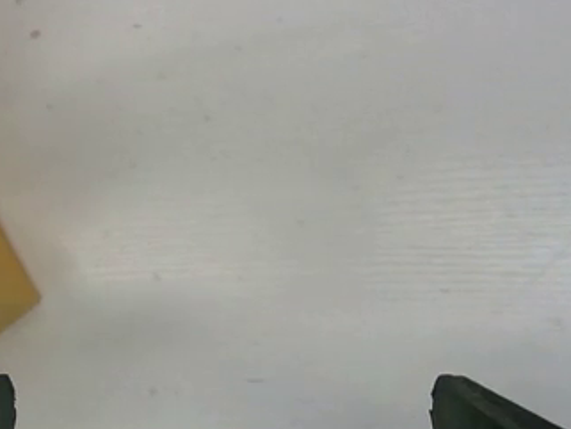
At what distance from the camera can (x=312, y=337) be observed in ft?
1.187

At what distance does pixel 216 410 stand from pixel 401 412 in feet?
0.322

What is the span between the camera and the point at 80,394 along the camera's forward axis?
39.0cm

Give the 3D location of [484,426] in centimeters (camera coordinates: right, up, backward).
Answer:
(3.4, -3.6, -12.0)

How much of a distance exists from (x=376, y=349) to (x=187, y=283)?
0.108m

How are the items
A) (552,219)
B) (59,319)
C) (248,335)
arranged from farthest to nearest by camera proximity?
(59,319) > (248,335) > (552,219)

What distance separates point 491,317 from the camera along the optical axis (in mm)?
342

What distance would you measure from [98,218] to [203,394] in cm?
11.9

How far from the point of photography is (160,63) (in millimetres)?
403

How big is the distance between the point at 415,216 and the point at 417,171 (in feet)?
0.073

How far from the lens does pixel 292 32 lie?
0.386 meters

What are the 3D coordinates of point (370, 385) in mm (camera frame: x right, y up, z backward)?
(43, -86, -352)

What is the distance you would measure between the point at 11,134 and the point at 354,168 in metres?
0.212

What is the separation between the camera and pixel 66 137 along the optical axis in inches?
16.27

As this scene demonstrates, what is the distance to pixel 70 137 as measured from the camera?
412mm

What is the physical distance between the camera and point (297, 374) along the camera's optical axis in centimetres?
36.1

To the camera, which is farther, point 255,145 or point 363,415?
point 255,145

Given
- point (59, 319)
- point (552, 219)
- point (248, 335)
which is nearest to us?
point (552, 219)

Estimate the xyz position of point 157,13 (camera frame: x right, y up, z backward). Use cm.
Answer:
(-7.4, 11.4, -40.8)

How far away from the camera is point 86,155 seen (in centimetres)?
40.8

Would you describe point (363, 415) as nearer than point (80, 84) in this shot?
Yes

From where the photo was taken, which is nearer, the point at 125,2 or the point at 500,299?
the point at 500,299

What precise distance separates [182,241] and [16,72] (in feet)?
0.506
